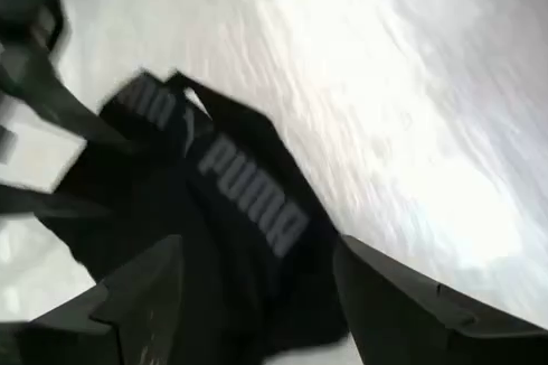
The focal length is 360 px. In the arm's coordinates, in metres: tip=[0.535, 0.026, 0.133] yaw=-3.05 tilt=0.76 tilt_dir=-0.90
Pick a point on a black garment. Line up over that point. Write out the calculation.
Black garment: at (270, 245)
Where the gripper would land: (339, 269)
Gap right in the picture ≈ -0.038 m
Gap up in the picture ≈ 0.015 m
Picture right, in the arm's axes = (cos(yaw), sin(yaw)) = (cos(-3.05), sin(-3.05)) = (-0.996, -0.091)
Picture up, in the arm's axes = (-sin(yaw), cos(yaw)) = (0.091, -0.996)
Move = gap right · picture right + gap up · picture up = -0.038 · (-0.996, -0.091) + 0.015 · (0.091, -0.996) = (0.039, -0.011) m
New position = tip + move = (0.535, 0.026) + (0.039, -0.011) = (0.574, 0.015) m
Distance to move = √(0.039² + (-0.011)²) = 0.041 m
Already lined up (within 0.02 m)? 0.041 ≥ 0.02, so no
